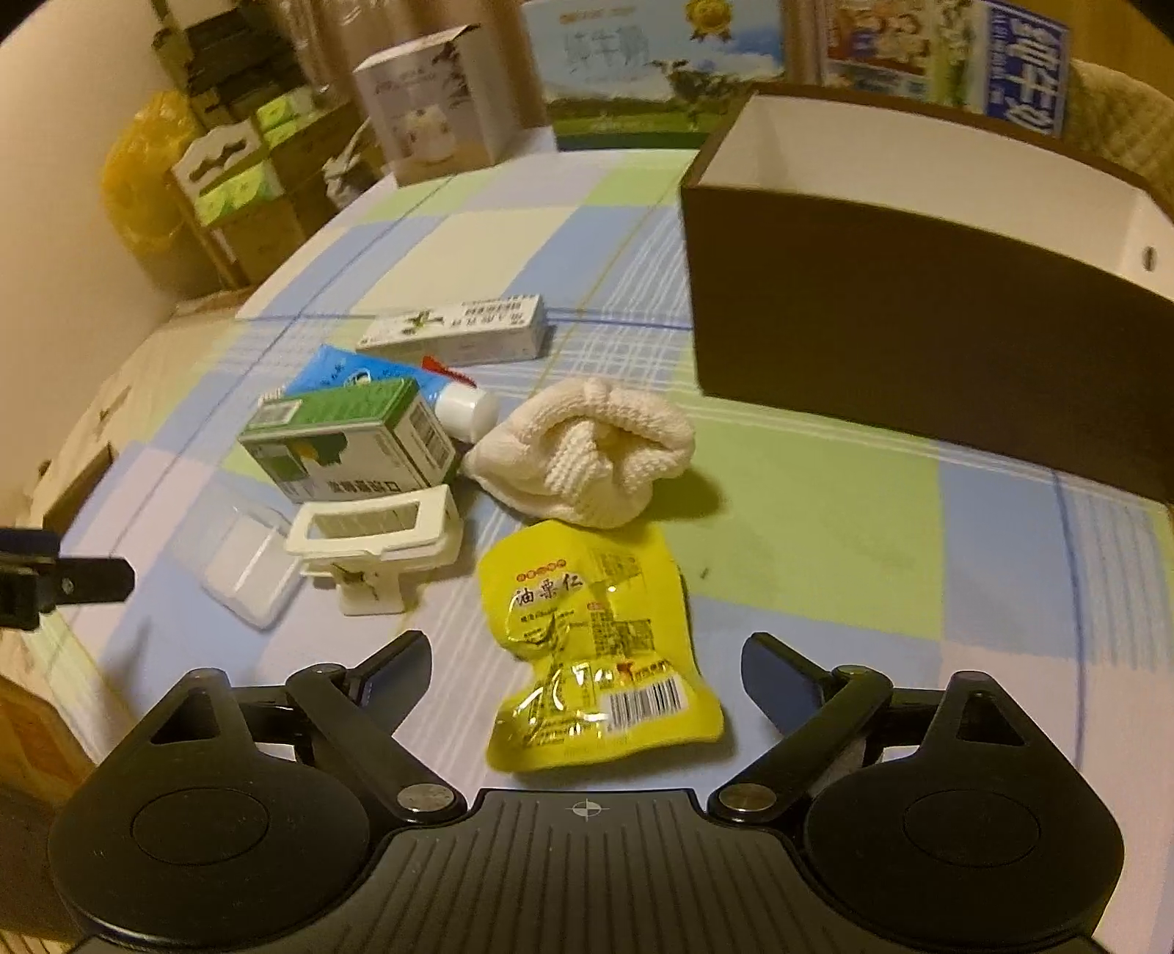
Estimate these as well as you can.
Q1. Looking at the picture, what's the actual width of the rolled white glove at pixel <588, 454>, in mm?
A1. About 75 mm.

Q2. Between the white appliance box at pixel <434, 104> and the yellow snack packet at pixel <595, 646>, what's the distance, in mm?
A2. About 624 mm.

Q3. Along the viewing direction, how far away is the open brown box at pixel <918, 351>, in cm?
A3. About 20.5 cm.

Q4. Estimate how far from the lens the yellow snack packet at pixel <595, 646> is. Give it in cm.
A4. About 19.2 cm.

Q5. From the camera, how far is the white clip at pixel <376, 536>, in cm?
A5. About 23.0 cm.

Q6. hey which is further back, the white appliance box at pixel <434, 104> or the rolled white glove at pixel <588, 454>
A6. The white appliance box.

